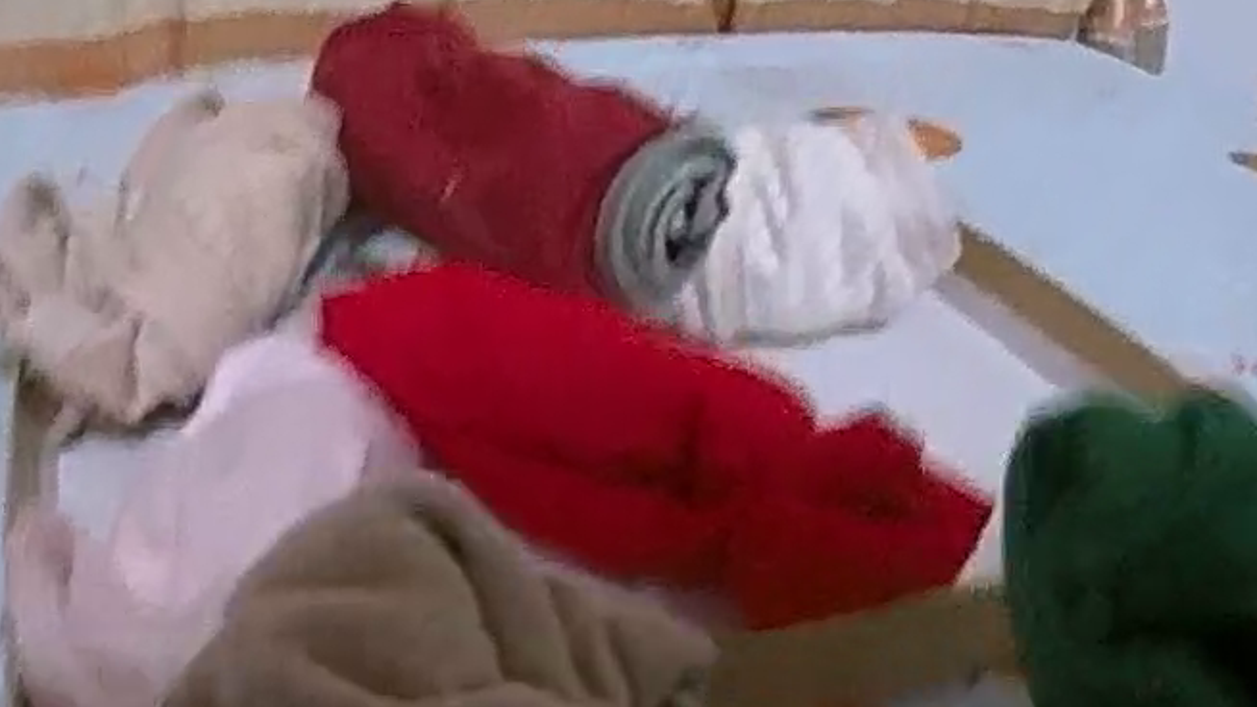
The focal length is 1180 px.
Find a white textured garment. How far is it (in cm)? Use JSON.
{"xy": [838, 231], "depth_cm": 33.4}
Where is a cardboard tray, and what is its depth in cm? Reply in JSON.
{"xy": [838, 665], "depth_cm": 22.2}
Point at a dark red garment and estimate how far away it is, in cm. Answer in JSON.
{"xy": [646, 456], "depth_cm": 24.5}
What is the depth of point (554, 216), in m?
0.312
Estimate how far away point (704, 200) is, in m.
0.306
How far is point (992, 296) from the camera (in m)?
0.369
